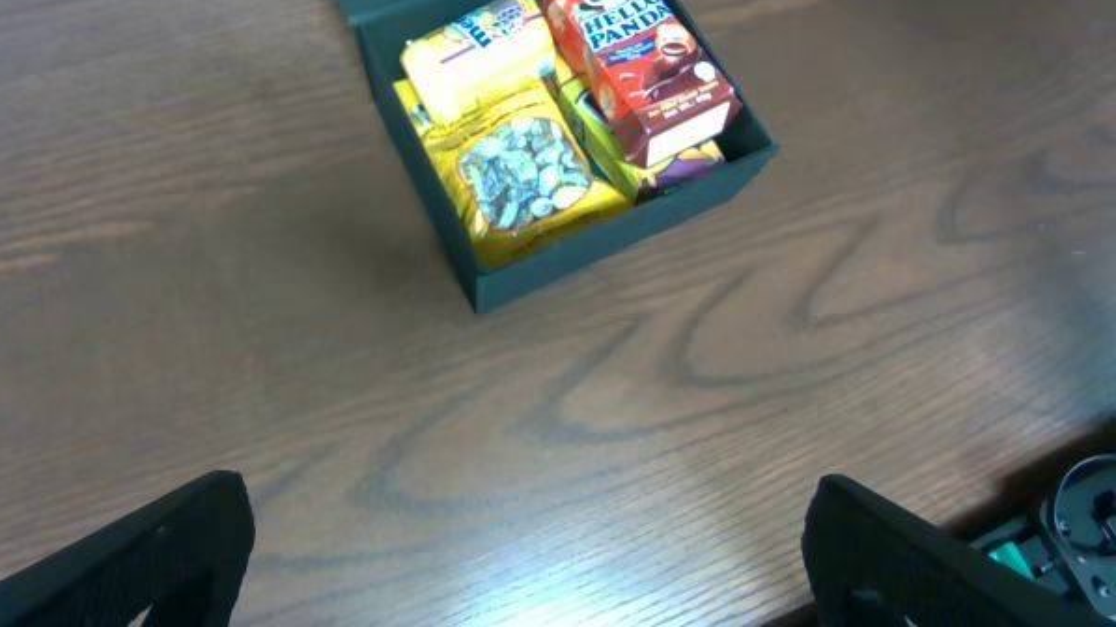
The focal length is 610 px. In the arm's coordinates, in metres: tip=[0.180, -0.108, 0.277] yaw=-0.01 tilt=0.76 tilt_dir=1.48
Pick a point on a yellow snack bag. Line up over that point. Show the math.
Yellow snack bag: pixel (529, 196)
Going straight down, the gripper lands at: (482, 488)
Gap right in the picture ≈ 0.023 m
Gap up in the picture ≈ 0.179 m
Picture right, in the arm's axes = (cos(yaw), sin(yaw)) = (cos(-0.01), sin(-0.01)) = (1.000, -0.010)
Picture up, in the arm's axes = (-sin(yaw), cos(yaw)) = (0.010, 1.000)
Move = gap right · picture right + gap up · picture up = 0.023 · (1.000, -0.010) + 0.179 · (0.010, 1.000) = (0.025, 0.179) m
Target = tip + move = (0.180, -0.108) + (0.025, 0.179) = (0.205, 0.071) m
Distance to move = √(0.025² + 0.179²) = 0.181 m
Already lined up (within 0.02 m)? 0.181 ≥ 0.02, so no
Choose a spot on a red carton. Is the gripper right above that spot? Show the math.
Red carton: pixel (665, 96)
Going straight down, the gripper lands at: (482, 488)
Gap right in the picture ≈ 0.095 m
Gap up in the picture ≈ 0.216 m
Picture right, in the arm's axes = (cos(yaw), sin(yaw)) = (cos(-0.01), sin(-0.01)) = (1.000, -0.010)
Picture up, in the arm's axes = (-sin(yaw), cos(yaw)) = (0.010, 1.000)
Move = gap right · picture right + gap up · picture up = 0.095 · (1.000, -0.010) + 0.216 · (0.010, 1.000) = (0.097, 0.215) m
Target = tip + move = (0.180, -0.108) + (0.097, 0.215) = (0.277, 0.107) m
Distance to move = √(0.097² + 0.215²) = 0.236 m
Lined up (within 0.02 m)? 0.236 ≥ 0.02, so no
